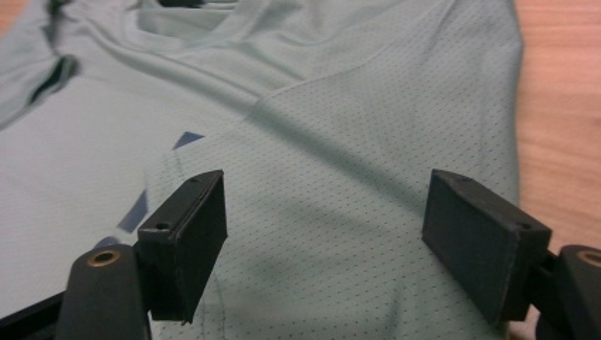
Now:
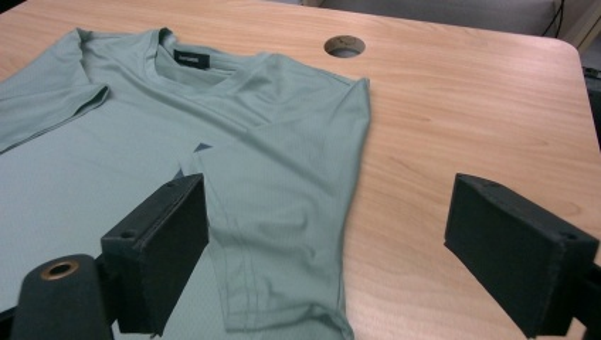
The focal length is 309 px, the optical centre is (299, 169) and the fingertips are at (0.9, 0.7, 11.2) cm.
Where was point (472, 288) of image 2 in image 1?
out of view
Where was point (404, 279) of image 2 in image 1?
out of view
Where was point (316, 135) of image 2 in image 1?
[396, 92]
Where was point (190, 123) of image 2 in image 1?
[174, 99]
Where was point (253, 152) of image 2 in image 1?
[271, 140]
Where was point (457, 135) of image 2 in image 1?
out of view
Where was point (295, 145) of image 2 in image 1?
[353, 117]
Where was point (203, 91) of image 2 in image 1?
[195, 43]
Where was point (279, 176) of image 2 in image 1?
[319, 183]
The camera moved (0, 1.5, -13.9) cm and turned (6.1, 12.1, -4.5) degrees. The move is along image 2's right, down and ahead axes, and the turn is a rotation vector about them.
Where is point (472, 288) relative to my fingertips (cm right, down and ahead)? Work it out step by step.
Match in image 1: out of view, so can't triangulate
Estimated depth: about 19.7 cm
Right of the camera = (x - centre x) * depth / focal length = (472 - 299) * 19.7 / 309 = 11.0 cm
Down from the camera = (y - centre y) * depth / focal length = (288 - 169) * 19.7 / 309 = 7.6 cm
From the fingertips = (right, down, depth) - fingertips = (11.0, 7.6, 19.7) - (0.9, 0.7, 11.2) = (10.1, 6.9, 8.5) cm
Between the fingers? no
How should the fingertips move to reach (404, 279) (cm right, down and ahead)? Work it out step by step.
Match in image 1: out of view, so can't triangulate
Estimated depth: about 20.3 cm
Right of the camera = (x - centre x) * depth / focal length = (404 - 299) * 20.3 / 309 = 6.9 cm
Down from the camera = (y - centre y) * depth / focal length = (279 - 169) * 20.3 / 309 = 7.2 cm
From the fingertips = (right, down, depth) - fingertips = (6.9, 7.2, 20.3) - (0.9, 0.7, 11.2) = (6.0, 6.5, 9.1) cm
Between the fingers? no
